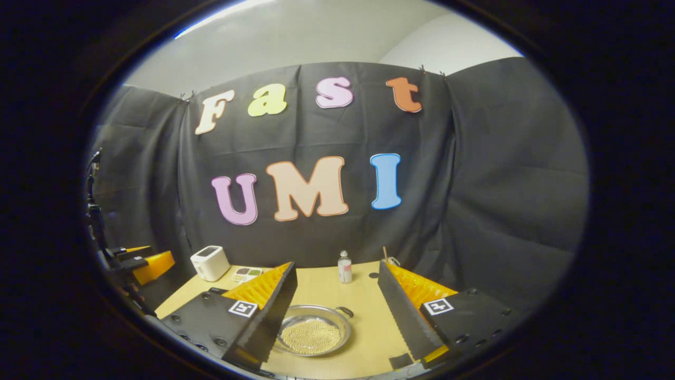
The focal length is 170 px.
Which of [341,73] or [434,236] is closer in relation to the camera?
[341,73]

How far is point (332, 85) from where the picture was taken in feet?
2.44

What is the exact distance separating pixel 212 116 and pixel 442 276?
5.949 feet

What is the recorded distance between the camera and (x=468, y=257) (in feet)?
2.21

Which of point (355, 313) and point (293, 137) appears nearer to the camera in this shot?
point (355, 313)

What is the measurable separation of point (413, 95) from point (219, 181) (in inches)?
47.98

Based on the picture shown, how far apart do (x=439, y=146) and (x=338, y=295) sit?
99.0cm

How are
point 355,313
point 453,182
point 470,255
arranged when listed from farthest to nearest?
point 453,182, point 470,255, point 355,313

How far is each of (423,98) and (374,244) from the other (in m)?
1.03

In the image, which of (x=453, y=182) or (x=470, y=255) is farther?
(x=453, y=182)

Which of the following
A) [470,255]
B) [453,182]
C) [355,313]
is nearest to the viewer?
[355,313]

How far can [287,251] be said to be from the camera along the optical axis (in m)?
0.83

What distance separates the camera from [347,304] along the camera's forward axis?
1.766ft

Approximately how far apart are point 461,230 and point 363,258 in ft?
1.98

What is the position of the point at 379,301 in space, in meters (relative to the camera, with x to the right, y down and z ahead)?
(0.165, 0.490, 0.536)

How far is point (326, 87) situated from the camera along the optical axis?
743 mm

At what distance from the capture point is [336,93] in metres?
0.76

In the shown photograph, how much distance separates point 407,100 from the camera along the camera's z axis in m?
0.78

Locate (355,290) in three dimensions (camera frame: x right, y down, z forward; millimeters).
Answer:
(74, 486, 636)

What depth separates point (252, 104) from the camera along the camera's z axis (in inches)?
27.84

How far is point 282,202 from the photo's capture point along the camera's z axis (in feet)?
2.60

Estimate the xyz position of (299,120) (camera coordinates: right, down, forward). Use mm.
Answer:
(-194, -422, 759)

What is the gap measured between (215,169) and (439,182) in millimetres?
1238
